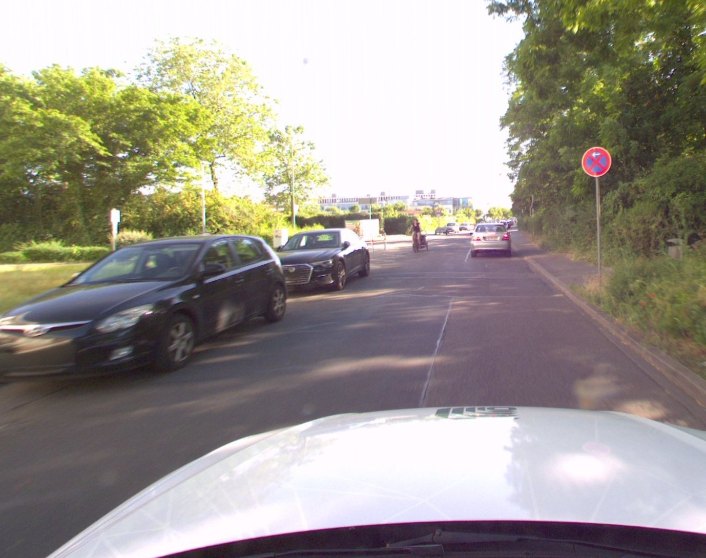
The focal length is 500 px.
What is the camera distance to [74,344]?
5668mm

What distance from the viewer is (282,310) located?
887 cm

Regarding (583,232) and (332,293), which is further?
(583,232)

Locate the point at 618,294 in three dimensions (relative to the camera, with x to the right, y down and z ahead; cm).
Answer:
(422, 30, 728)

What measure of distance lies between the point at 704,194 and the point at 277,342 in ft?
40.7

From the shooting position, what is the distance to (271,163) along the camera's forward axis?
41290 mm

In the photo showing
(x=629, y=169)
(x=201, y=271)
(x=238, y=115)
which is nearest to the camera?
(x=201, y=271)

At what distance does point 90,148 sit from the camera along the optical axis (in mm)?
29733

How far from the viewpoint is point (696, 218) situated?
12.2 meters

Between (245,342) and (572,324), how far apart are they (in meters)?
4.52

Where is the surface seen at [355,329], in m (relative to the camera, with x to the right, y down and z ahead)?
(0.11, 0.69, 7.31)

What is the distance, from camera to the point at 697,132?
1682 cm

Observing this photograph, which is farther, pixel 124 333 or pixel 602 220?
pixel 602 220

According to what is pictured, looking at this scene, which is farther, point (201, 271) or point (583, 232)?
point (583, 232)

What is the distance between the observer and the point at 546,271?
13530mm

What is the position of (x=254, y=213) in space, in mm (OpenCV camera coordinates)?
(-5796, -4178, 33290)

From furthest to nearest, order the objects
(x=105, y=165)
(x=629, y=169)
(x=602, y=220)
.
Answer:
1. (x=105, y=165)
2. (x=629, y=169)
3. (x=602, y=220)

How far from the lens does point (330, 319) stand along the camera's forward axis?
839 centimetres

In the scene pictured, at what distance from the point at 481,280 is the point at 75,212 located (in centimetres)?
3075

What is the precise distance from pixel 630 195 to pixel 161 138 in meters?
26.9

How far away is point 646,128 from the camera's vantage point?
16207 mm

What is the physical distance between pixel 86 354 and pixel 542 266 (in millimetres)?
12369

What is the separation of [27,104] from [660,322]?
104ft
